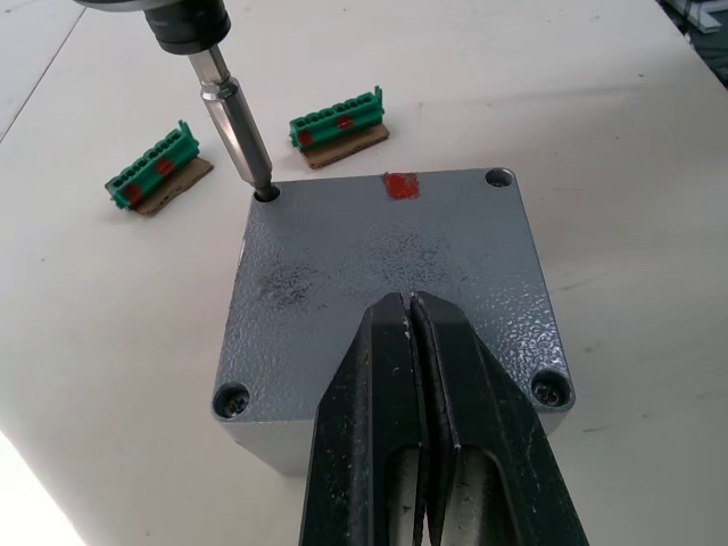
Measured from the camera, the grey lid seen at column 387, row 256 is 112 mm away.
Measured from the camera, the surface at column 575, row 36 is 255 mm away.
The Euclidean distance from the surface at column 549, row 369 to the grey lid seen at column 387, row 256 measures 46 mm.
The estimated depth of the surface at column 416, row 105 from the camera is 232 mm.
